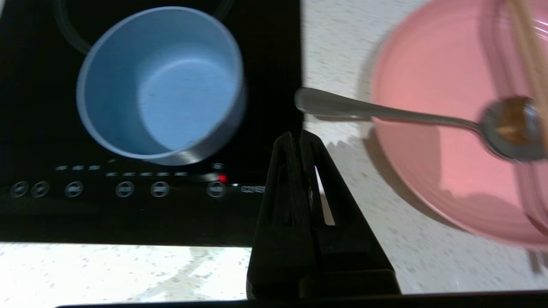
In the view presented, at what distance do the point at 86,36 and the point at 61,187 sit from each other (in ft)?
0.504

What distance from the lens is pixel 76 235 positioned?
0.755 ft

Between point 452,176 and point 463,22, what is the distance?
13.5 centimetres

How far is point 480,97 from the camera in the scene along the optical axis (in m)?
0.220

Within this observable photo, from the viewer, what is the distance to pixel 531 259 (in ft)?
0.646

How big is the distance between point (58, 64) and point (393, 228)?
0.345 m

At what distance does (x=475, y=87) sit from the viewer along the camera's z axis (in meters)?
0.222

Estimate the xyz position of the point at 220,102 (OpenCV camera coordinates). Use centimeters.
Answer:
(-4.4, -4.6, 23.9)

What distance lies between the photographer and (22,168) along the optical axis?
252mm

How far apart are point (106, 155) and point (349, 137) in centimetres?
21.2

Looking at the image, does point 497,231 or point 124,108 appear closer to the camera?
point 497,231

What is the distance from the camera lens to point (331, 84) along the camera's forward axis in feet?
0.806

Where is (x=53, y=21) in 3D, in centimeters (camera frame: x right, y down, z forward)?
(-23.1, -14.3, 29.4)

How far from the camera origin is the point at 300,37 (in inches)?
10.13

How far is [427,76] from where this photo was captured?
23.0 cm

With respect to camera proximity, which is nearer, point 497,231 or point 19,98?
point 497,231

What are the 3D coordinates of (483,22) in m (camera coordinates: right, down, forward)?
(0.177, -0.112, 0.229)

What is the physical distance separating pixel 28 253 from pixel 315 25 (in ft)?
1.058

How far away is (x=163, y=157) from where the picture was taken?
179 millimetres

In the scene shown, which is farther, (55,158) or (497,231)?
(55,158)

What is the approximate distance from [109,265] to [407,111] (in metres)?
0.262
